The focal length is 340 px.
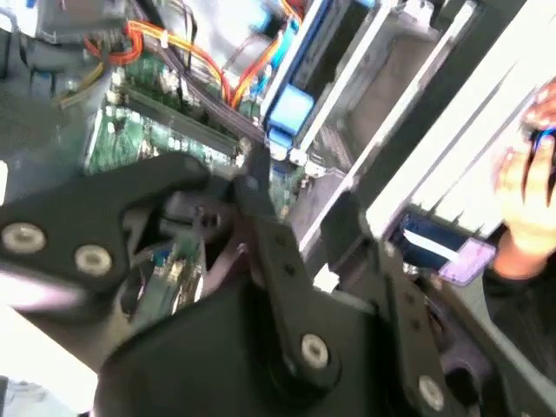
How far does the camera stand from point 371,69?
36.6cm

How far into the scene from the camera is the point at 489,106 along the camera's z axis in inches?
15.37

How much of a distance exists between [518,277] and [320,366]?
0.580 meters

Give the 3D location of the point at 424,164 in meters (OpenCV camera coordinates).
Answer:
(0.183, -0.052, 0.427)

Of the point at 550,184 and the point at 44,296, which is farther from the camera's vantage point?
the point at 550,184

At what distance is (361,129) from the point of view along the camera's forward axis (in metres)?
0.342

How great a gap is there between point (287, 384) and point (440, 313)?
0.217 ft

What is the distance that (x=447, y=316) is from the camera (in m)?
0.103

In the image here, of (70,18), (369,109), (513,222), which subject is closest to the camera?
(70,18)

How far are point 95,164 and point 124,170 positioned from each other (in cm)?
37.3

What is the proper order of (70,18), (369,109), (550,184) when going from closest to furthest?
1. (70,18)
2. (369,109)
3. (550,184)

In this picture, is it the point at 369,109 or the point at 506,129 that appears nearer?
the point at 369,109

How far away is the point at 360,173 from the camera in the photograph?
249 mm

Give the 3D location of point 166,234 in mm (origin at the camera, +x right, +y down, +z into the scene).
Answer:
(-32, 8, 99)

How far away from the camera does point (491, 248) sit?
1.567 feet

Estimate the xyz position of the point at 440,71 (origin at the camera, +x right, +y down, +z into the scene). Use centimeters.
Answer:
(10.0, -8.3, 20.9)

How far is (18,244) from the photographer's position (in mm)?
60

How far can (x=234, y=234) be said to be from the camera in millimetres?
99

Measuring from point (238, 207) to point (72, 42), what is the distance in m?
0.363

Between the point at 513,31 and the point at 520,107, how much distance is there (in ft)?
0.279

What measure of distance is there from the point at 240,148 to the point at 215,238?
29.1 cm

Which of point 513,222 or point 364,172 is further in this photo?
point 513,222

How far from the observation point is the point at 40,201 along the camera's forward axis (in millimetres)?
70
